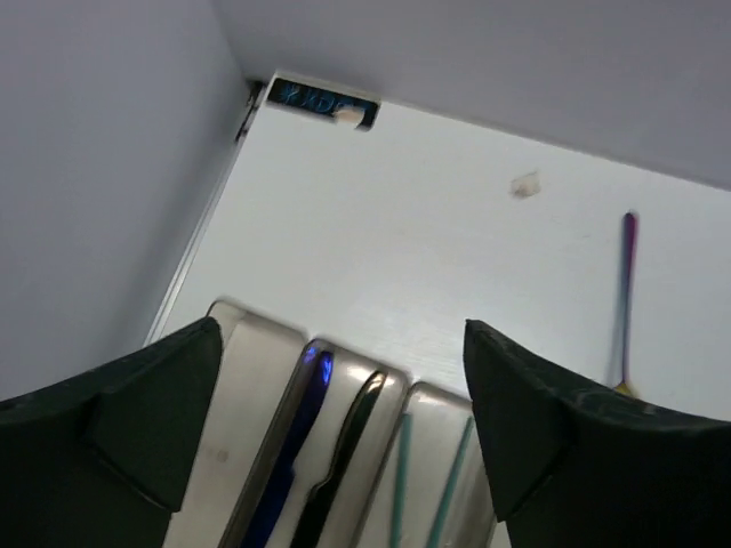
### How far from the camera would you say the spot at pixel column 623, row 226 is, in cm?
39.8 cm

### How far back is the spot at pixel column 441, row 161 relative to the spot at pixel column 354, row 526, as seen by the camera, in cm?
7.7 cm

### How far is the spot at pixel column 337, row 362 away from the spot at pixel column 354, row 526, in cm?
12.6 cm

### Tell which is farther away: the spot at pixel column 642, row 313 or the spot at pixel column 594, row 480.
the spot at pixel column 642, row 313

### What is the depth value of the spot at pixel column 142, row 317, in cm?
41.5 cm

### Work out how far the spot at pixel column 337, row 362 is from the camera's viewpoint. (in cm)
37.5 cm

